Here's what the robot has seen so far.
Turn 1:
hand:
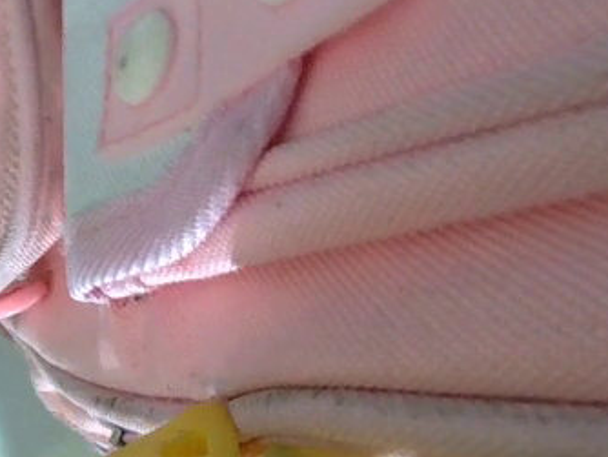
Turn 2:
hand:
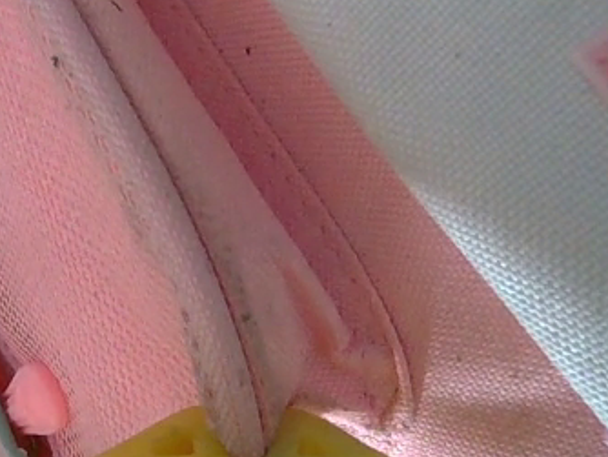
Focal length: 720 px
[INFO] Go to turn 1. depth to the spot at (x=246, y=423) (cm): 8.7
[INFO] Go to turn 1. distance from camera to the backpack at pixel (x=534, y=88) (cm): 5.8
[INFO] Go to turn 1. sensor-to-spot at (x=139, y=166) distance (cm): 9.8
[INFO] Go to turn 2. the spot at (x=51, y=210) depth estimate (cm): 9.6
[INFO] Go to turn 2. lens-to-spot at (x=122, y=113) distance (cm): 8.3
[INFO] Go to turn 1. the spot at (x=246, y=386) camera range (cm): 8.9
